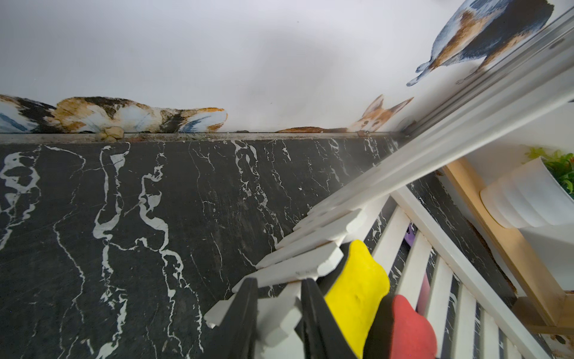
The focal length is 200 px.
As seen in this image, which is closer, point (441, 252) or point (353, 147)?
point (441, 252)

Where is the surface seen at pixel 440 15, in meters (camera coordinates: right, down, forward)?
(0.245, -0.229, 0.305)

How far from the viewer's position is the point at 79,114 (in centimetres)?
22.6

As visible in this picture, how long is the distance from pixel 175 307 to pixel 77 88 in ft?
0.748

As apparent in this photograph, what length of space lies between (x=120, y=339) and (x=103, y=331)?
1.5 cm

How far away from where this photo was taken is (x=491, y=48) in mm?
439

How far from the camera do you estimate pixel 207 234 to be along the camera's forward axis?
0.788ft

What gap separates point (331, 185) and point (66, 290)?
349 millimetres

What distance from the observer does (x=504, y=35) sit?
0.413 metres

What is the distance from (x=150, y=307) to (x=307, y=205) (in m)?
0.226

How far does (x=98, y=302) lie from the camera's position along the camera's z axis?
0.578 feet

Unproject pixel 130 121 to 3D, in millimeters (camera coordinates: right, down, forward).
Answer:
(-191, -64, 255)

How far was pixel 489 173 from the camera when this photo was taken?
1.722 feet

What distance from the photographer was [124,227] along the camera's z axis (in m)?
0.208

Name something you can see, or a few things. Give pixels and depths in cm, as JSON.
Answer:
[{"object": "yellow eraser", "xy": [354, 289], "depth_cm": 12.7}]

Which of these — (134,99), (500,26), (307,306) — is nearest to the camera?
(307,306)

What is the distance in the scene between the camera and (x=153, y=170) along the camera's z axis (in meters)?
0.246

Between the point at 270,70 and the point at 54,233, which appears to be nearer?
the point at 54,233
